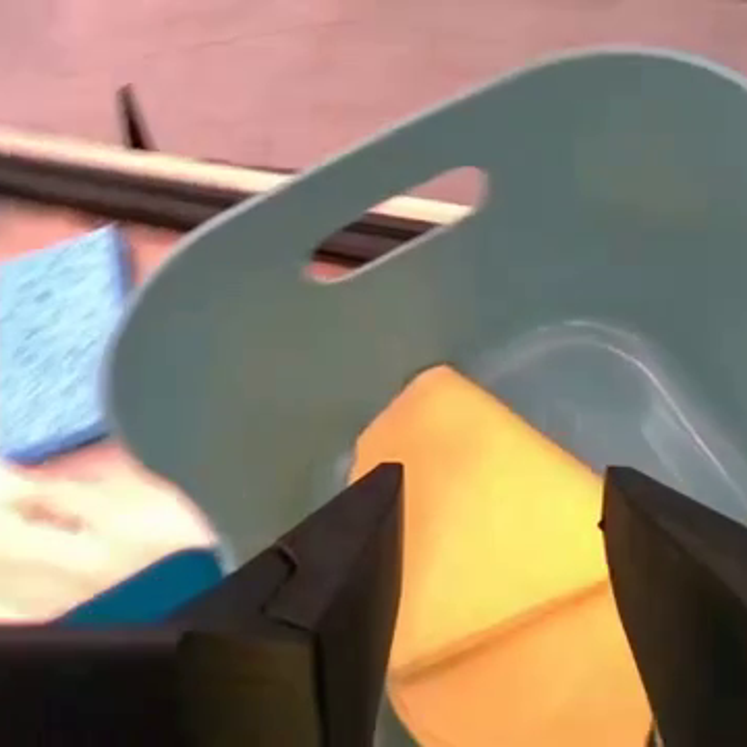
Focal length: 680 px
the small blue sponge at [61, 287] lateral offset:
7.5 inches left
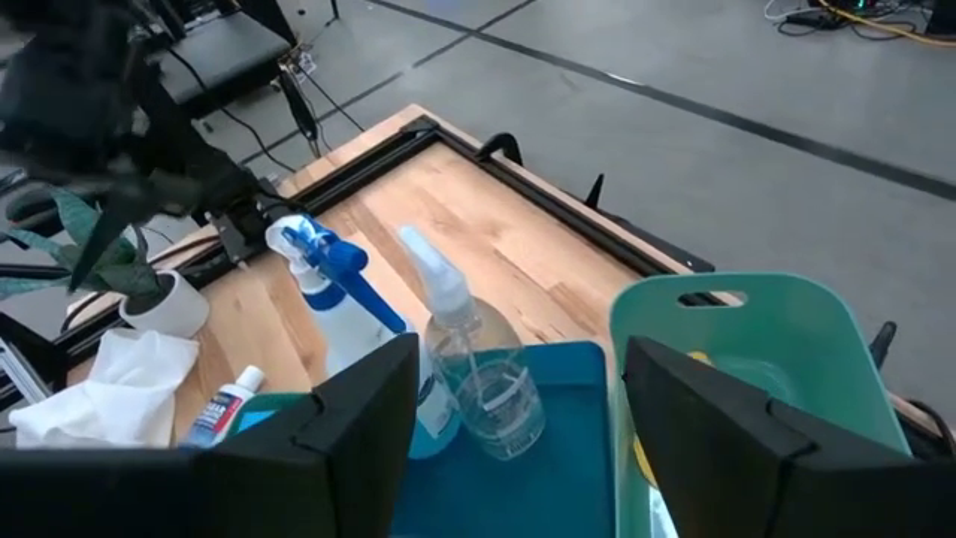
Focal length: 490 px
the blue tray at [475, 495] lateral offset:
0.6 inches left
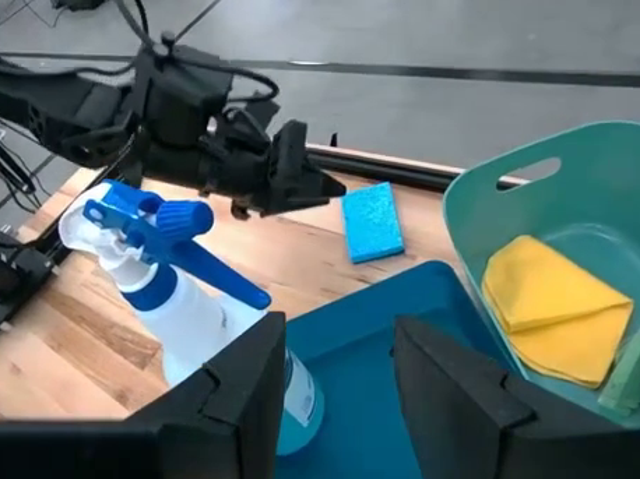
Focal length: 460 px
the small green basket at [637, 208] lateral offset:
11.7 inches right
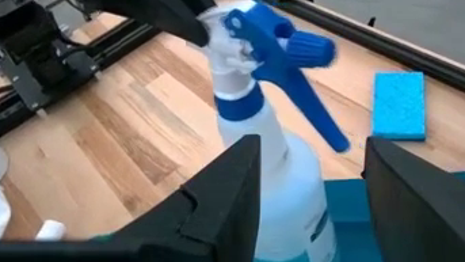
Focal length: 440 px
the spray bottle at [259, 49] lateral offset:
0.7 inches left
